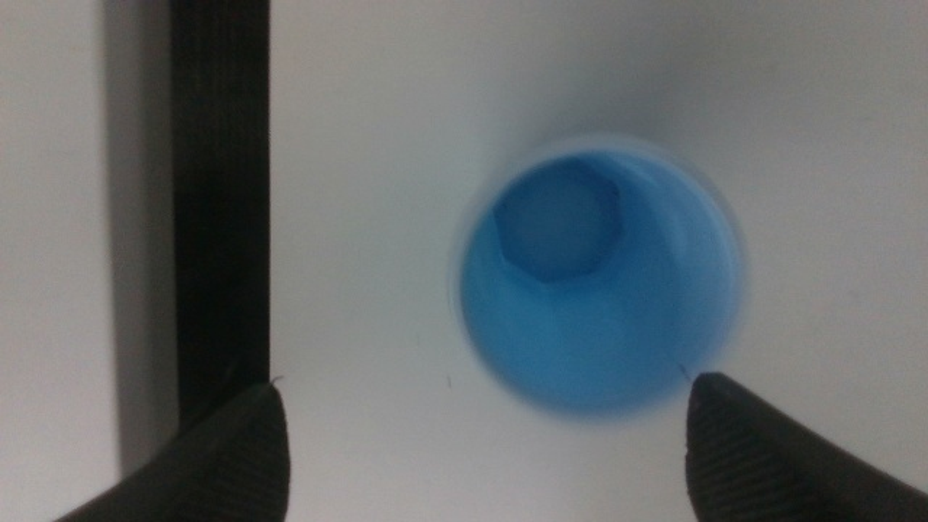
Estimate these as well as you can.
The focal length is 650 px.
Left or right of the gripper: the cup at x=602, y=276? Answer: right
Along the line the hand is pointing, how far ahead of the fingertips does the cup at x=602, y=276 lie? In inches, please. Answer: 4.3
